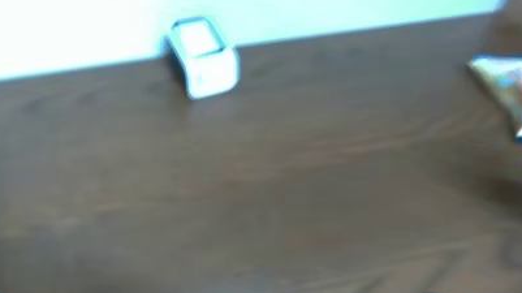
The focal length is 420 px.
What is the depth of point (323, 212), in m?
0.533
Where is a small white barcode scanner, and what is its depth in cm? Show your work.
Location: (208, 59)
Opposite edges: (192, 19), (219, 92)
Span in the image = √((219 - 192)² + (92 - 19)²) = 78 px
Physical span ≈ 13.0 cm
Depth = focal length · physical span / span in the image = 420 · 13.0 / 78 = 70.0 cm
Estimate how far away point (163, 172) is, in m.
0.569
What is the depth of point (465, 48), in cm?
86.7
